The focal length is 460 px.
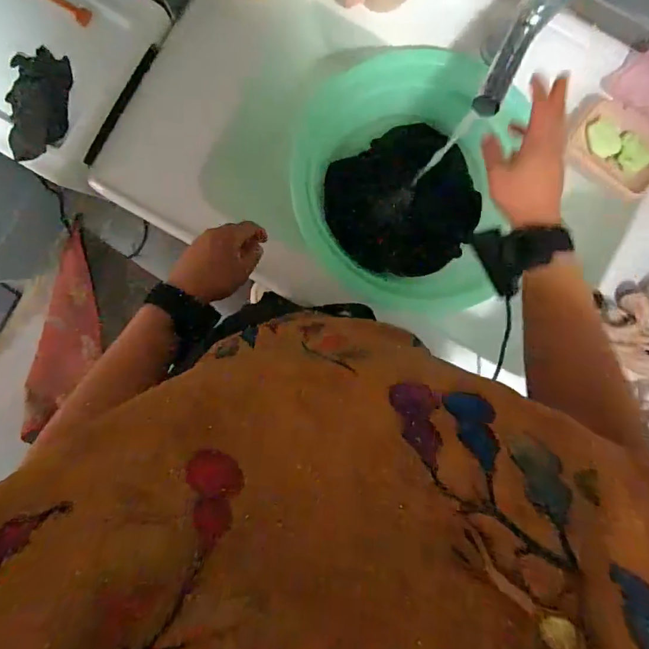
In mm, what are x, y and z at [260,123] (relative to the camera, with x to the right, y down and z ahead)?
(-89, -277, 583)

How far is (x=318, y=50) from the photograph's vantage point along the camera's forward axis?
56.0cm

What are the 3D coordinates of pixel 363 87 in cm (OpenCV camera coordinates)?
(5.1, -33.3, 59.5)

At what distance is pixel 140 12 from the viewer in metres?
0.50

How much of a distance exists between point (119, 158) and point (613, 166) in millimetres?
654

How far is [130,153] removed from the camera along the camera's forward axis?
1.858ft

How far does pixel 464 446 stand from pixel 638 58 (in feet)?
2.04

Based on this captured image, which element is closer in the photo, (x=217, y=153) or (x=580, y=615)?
(x=580, y=615)

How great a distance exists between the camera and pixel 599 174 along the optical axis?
0.60 metres

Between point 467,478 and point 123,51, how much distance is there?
0.60 meters

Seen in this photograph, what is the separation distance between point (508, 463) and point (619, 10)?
1.985 feet

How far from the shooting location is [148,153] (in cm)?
57.6

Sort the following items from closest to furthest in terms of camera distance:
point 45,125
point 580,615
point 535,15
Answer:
point 580,615 < point 535,15 < point 45,125

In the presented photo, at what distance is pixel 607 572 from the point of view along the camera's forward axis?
0.561 ft

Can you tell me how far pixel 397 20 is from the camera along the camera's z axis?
555 mm

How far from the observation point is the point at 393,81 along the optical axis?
60.0cm

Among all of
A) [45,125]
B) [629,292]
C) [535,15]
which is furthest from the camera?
[629,292]

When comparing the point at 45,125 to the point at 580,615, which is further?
the point at 45,125

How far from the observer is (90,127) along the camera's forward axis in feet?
1.75

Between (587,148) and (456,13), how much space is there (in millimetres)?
248

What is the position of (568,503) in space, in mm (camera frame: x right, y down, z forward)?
(87, 61, 186)

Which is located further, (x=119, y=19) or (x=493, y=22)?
(x=493, y=22)

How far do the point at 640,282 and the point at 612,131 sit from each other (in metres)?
0.20
